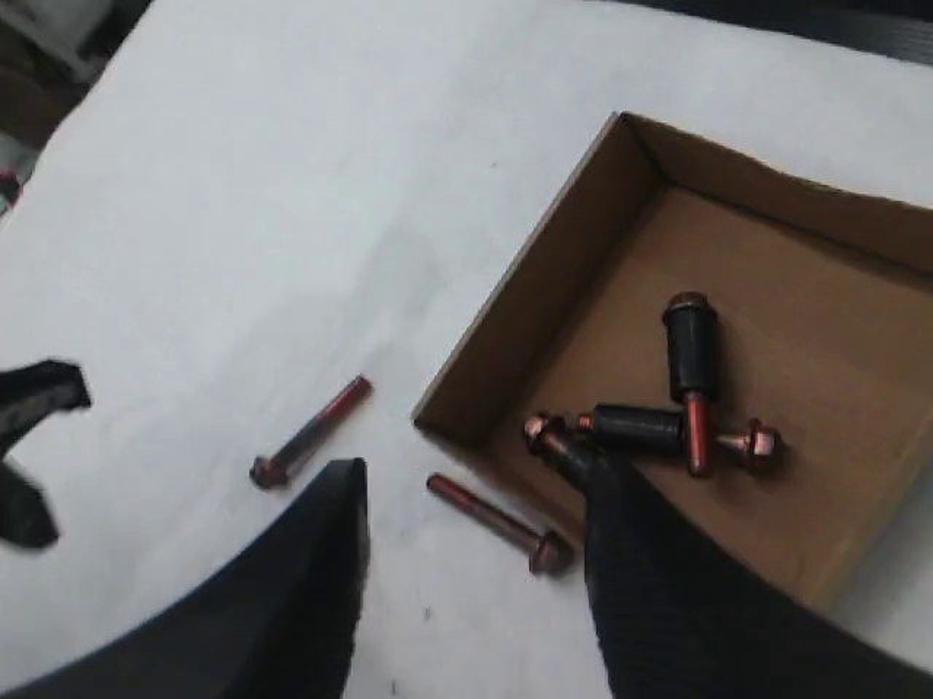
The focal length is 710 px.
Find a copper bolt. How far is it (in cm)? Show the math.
Pixel: (548, 552)
Endpoints: (454, 481), (565, 569)
Apparent size = sqrt((565 - 454)^2 + (569 - 481)^2) = 142 px
True size: about 5.9 cm
Depth = focal length * true size / apparent size = 710 * 5.9 / 142 = 29.5 cm
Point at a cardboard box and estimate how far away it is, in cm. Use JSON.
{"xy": [811, 270], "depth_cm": 26.9}
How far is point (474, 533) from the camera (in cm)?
29.8
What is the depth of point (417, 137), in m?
0.393
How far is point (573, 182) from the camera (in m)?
0.277
